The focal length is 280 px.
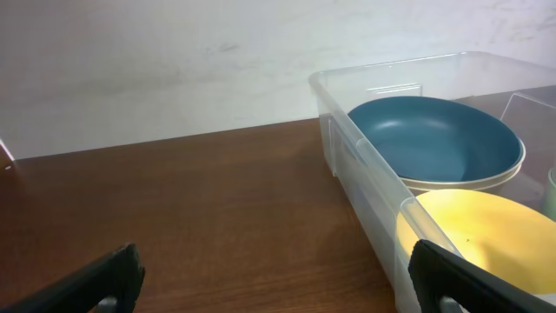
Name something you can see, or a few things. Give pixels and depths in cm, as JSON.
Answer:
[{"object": "blue bowl", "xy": [434, 143], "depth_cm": 41.1}, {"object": "yellow bowl", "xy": [486, 239], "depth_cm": 25.6}]

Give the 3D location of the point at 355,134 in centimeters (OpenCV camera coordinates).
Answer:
(6.8, -2.0, 24.9)

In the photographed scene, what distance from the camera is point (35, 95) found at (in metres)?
0.565

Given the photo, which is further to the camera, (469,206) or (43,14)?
(43,14)

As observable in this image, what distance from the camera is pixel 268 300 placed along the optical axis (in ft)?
0.881

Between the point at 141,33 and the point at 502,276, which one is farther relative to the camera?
the point at 141,33

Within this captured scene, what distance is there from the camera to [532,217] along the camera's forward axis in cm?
23.1

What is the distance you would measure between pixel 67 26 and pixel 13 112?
8.97 inches

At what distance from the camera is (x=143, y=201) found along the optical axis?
0.434 meters

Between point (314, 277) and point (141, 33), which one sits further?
point (141, 33)

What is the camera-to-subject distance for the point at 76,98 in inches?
22.60

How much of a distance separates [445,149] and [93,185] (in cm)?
57.2

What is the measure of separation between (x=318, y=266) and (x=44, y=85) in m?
0.628

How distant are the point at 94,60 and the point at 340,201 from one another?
0.531 metres

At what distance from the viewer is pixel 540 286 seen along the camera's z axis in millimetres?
211

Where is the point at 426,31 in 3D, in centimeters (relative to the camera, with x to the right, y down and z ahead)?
(29.9, -25.5, 56.6)

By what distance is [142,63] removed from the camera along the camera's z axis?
0.553m

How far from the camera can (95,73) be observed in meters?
0.554
